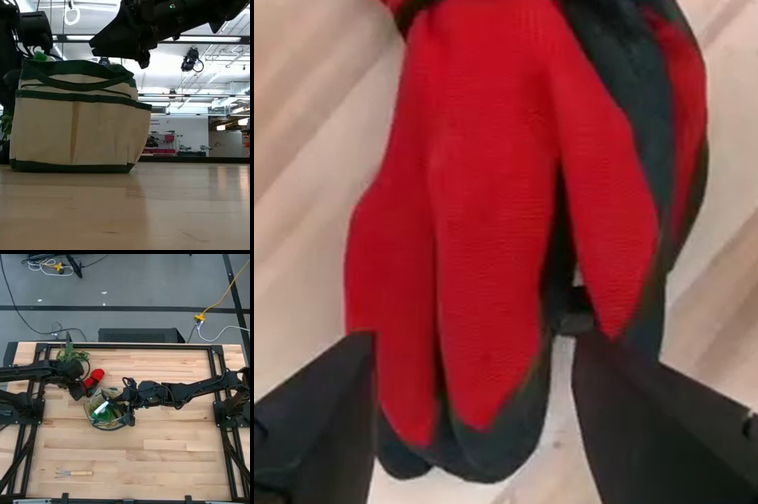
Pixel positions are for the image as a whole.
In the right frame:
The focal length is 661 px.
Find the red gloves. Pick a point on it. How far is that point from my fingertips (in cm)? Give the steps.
Where the fingertips would meet: pixel (481, 367), depth ≈ 11.0 cm
Red gloves: pixel (521, 165), depth ≈ 13.7 cm
Ahead = object depth − fingertip depth = 13.7 − 11.0 = 2.7 cm
Right of the fingertips ≈ 1.1 cm
Down from the fingertips ≈ -3.7 cm
Distance = √(ahead² + right² + down²) = √(2.7² + 1.1² + (-3.7)²) = 4.7 cm
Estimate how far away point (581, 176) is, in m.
0.133
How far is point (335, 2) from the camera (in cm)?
19.4
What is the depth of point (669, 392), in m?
0.080
